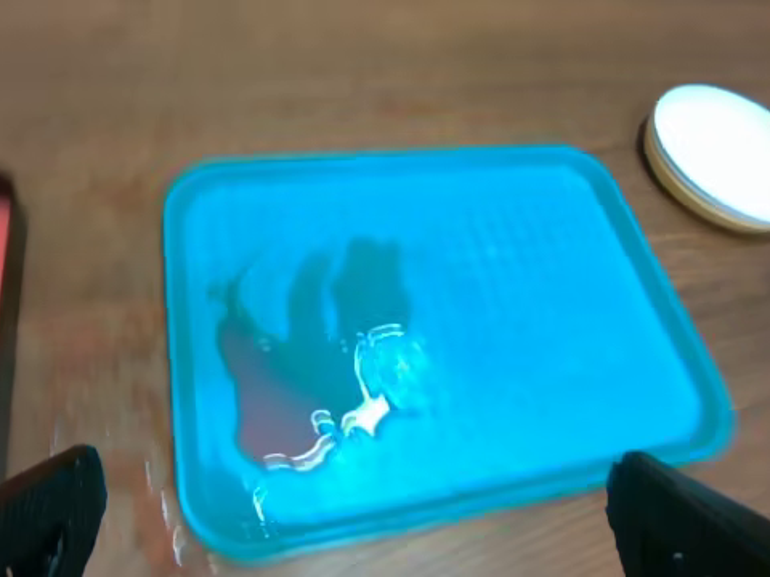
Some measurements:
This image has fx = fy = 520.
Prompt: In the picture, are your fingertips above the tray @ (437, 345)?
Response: no

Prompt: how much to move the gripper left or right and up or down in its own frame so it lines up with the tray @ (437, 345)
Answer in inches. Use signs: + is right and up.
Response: (2.4, -5.6)

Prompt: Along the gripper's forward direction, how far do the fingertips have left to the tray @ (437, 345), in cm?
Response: 27.1

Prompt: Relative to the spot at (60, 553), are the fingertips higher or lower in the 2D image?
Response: higher

